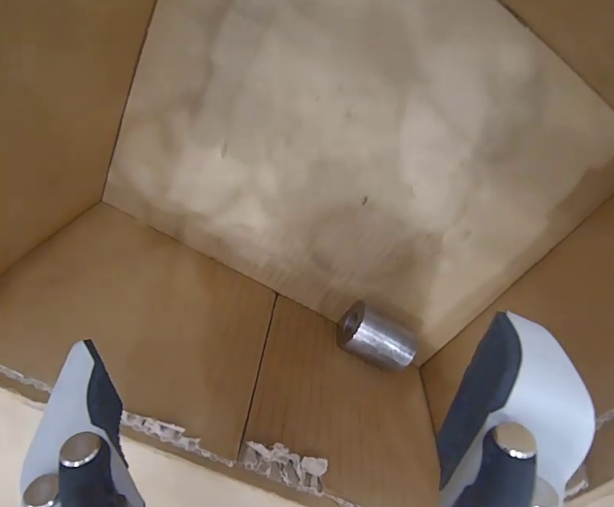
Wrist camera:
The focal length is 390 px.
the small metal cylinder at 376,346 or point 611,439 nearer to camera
point 611,439
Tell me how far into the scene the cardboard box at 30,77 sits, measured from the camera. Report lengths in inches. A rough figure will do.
6
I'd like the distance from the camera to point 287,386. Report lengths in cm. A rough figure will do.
23
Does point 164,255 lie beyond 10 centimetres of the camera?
yes
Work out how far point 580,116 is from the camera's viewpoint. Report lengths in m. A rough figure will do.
0.23
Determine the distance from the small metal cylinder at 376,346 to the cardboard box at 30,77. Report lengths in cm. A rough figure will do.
24
